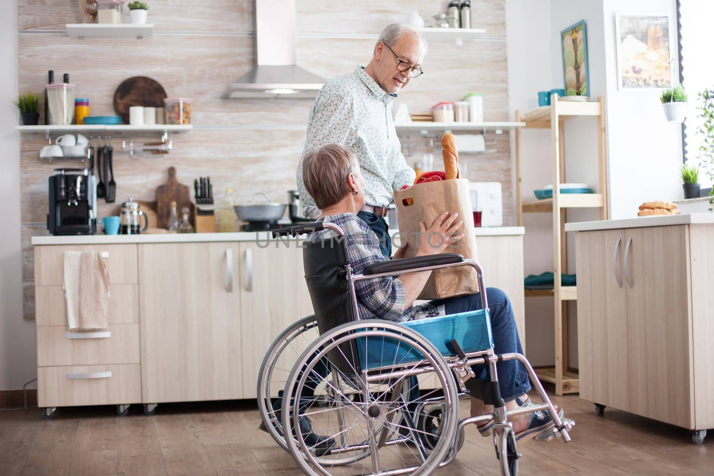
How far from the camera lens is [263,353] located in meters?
3.38

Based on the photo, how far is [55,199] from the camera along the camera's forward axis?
338cm

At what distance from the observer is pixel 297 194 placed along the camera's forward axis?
377cm

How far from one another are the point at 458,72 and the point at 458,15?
33 centimetres

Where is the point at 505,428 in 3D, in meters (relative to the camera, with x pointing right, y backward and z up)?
(0.39, -1.79, -0.50)

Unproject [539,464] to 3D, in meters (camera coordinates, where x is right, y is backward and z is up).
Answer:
(0.60, -2.25, -0.74)

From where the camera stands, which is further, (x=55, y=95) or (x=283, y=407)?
(x=55, y=95)

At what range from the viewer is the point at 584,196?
365 cm

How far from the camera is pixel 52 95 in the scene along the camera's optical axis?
3.67 m

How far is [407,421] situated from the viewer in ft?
5.95

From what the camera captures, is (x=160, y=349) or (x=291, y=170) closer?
(x=160, y=349)

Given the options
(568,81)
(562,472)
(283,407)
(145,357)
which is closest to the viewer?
(283,407)

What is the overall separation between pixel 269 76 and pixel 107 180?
1066 millimetres

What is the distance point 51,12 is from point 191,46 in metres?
0.77

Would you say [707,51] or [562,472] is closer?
[562,472]

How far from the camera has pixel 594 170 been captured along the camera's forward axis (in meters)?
3.81

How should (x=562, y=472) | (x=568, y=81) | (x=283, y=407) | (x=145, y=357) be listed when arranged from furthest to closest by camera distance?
(x=568, y=81) > (x=145, y=357) > (x=562, y=472) > (x=283, y=407)

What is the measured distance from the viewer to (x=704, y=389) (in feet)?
7.93

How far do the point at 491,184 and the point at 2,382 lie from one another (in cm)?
289

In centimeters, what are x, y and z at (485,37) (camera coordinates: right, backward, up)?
(78, -419, 123)

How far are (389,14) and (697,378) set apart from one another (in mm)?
2669

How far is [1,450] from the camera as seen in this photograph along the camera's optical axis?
2.68 metres

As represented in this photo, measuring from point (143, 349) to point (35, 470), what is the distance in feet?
3.28
